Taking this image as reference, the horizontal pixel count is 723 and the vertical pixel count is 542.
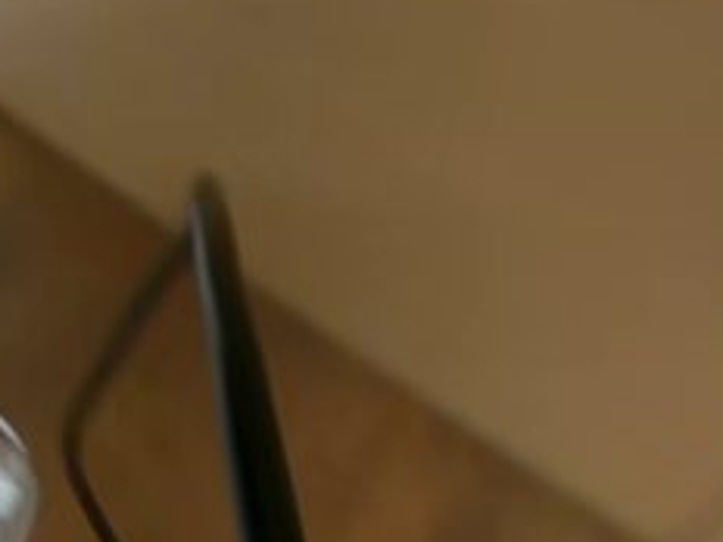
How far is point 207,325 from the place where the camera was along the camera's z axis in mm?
454

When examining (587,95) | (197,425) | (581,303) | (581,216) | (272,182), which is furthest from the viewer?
(197,425)

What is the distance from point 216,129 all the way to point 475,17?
155mm

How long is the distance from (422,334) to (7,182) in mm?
236

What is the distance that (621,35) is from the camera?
0.777 feet

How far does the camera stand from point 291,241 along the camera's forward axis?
418mm

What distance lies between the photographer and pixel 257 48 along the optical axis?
33.6cm

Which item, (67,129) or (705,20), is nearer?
(705,20)

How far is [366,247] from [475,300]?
1.93 inches

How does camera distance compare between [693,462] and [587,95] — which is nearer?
[587,95]

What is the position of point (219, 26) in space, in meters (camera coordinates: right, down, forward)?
(-0.047, -0.081, 0.341)

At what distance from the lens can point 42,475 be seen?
1.367 ft

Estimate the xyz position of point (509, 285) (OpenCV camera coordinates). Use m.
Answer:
(0.048, 0.005, 0.337)

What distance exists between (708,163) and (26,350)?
1.037 ft

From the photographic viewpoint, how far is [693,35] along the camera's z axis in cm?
22.4

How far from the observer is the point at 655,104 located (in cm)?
24.4

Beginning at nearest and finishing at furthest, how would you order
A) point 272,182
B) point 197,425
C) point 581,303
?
point 581,303 < point 272,182 < point 197,425

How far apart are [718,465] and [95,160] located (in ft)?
1.041

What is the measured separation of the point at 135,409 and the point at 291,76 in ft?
0.578

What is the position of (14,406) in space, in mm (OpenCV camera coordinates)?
(-153, 60, 435)

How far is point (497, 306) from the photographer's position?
352mm

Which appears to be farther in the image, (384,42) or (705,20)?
(384,42)

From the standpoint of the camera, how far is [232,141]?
0.391 m
